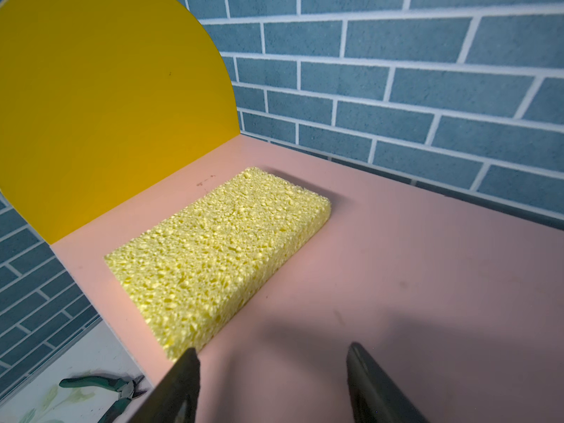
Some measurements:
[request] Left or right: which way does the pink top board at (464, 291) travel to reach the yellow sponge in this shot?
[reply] Left
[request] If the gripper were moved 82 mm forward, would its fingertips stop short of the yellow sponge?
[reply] No
